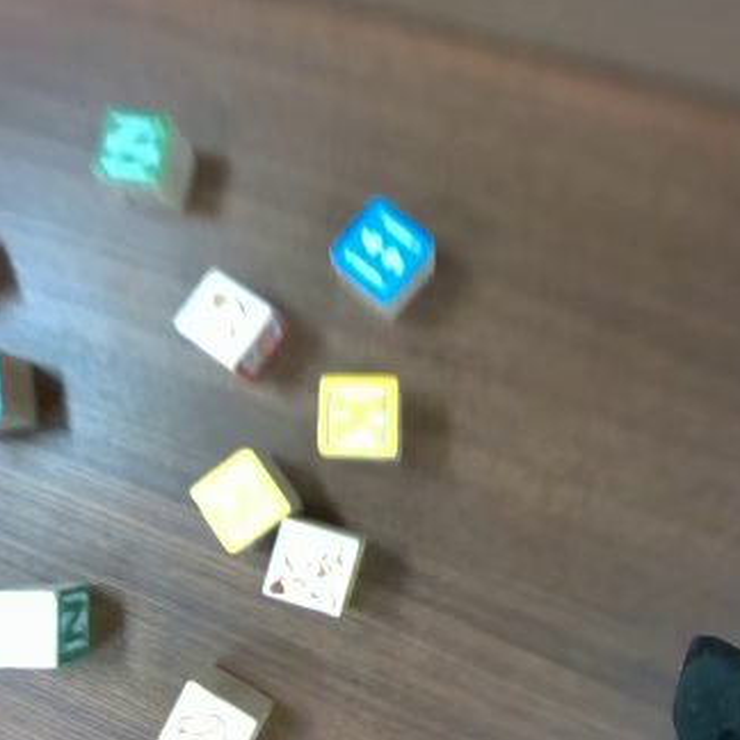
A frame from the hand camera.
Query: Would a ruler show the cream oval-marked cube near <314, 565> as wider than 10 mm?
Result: yes
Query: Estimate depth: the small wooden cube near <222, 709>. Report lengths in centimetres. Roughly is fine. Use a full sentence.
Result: The camera sees the small wooden cube near <222, 709> at a depth of 28 cm.
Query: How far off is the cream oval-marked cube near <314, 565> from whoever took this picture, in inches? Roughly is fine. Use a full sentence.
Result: The estimated depth of the cream oval-marked cube near <314, 565> from the camera is 11 in.
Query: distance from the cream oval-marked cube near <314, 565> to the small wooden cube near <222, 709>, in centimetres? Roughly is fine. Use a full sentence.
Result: As the crow flies, the cream oval-marked cube near <314, 565> to the small wooden cube near <222, 709> is 6 cm.
